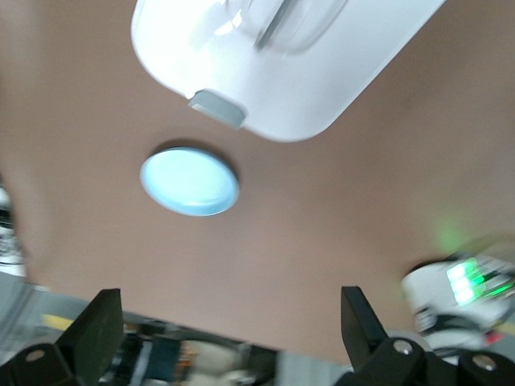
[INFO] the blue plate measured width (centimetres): 20
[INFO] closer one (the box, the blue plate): box
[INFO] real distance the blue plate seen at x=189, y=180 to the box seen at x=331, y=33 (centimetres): 48
